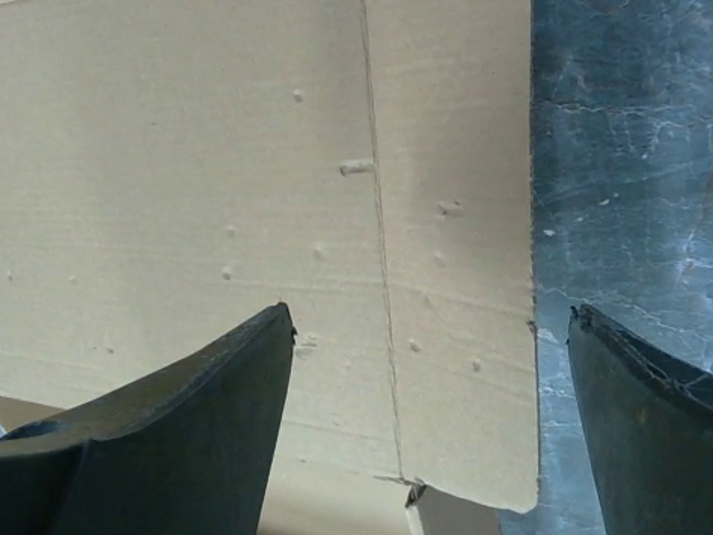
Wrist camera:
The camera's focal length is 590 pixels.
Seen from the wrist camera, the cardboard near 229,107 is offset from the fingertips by 6.8 cm to the left.
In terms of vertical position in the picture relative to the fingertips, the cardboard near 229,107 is further up.
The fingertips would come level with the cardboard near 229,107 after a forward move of 8.5 cm.
